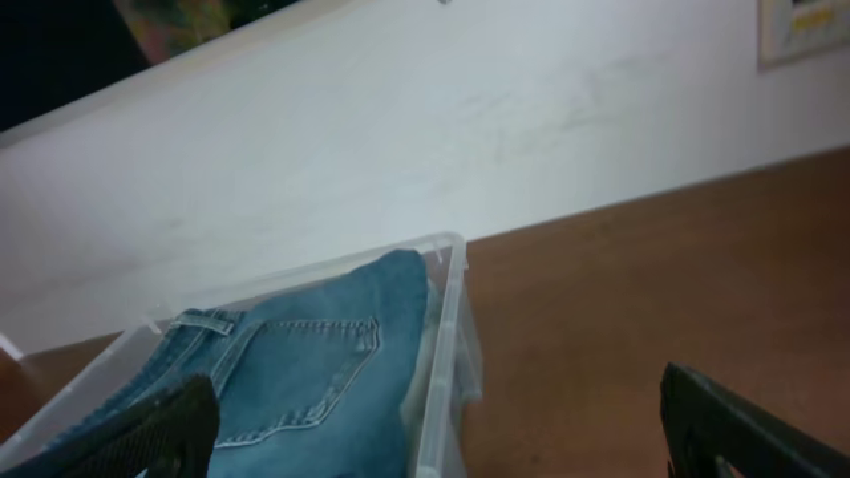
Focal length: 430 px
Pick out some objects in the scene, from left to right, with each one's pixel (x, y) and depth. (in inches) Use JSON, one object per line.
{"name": "blue denim jeans", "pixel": [314, 381], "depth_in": 12.8}
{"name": "clear plastic bin", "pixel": [319, 271], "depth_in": 18.0}

